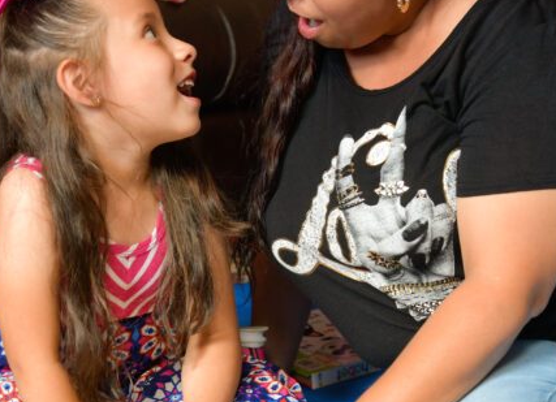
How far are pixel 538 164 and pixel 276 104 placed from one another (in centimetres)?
35

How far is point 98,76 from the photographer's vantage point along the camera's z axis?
1.26m

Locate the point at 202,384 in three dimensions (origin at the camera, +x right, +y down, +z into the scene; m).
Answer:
(-0.08, 0.19, 1.31)

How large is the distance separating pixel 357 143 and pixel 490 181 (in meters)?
0.19

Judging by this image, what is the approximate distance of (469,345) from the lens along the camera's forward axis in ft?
3.68

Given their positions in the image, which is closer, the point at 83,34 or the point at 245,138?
the point at 83,34

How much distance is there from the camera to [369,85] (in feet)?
4.18

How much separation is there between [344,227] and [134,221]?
0.22 metres

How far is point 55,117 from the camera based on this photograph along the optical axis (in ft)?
4.11

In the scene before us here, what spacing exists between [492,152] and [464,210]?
0.06 metres

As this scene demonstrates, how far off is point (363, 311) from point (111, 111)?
0.33 meters

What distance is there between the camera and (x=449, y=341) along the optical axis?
1122 millimetres

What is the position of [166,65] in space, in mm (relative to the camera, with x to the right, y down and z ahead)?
(-109, -132, 1250)

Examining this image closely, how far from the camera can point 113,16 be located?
1.25 meters

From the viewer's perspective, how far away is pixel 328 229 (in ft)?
4.22

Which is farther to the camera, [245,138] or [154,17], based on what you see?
[245,138]

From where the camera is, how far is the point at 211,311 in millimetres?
1321

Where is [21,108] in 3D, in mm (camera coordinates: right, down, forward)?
(-252, -91, 1273)

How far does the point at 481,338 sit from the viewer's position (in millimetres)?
1118

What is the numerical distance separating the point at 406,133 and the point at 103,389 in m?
0.41

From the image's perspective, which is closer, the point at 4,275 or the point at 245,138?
the point at 4,275
